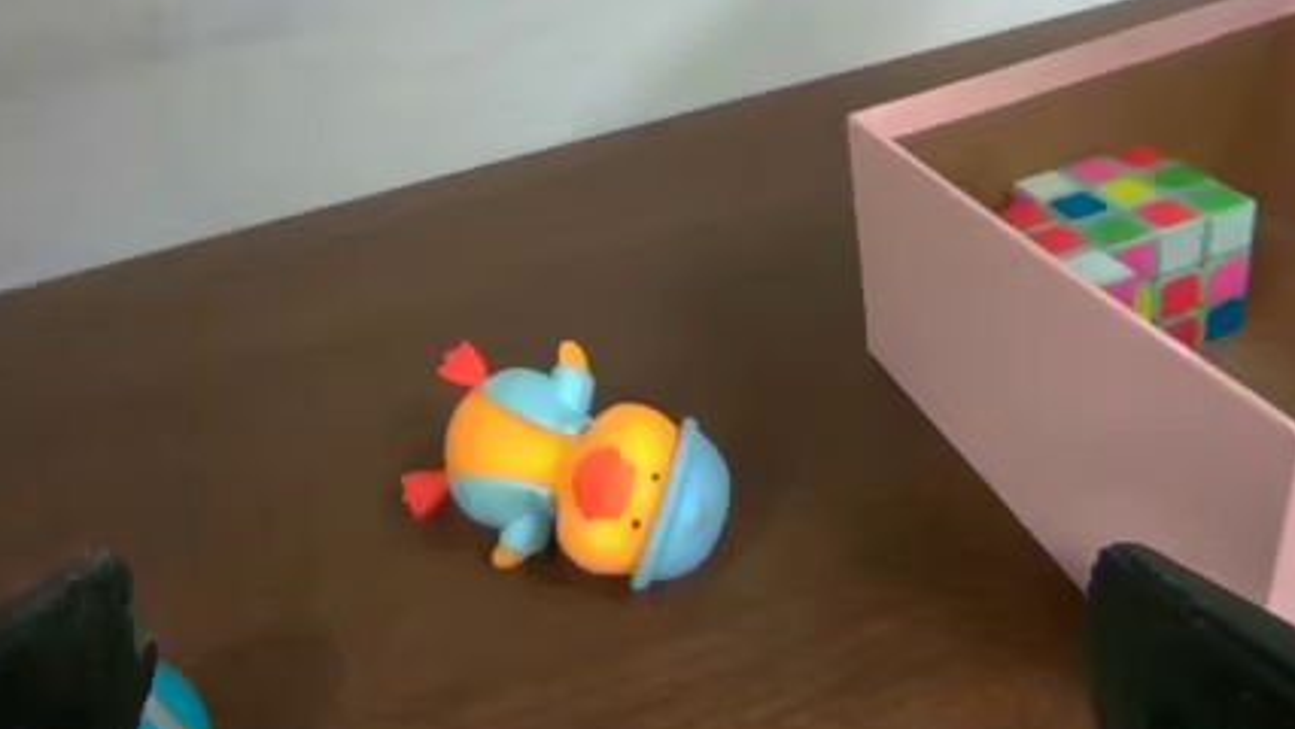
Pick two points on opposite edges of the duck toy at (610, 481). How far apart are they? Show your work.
Physical span ≈ 9.6 cm
Endpoints: (450, 425), (725, 521)
Span in pixels = √((725 - 450)² + (521 - 425)²) = 291 px
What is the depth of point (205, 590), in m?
0.349
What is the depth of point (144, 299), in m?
0.555
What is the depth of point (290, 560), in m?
0.355
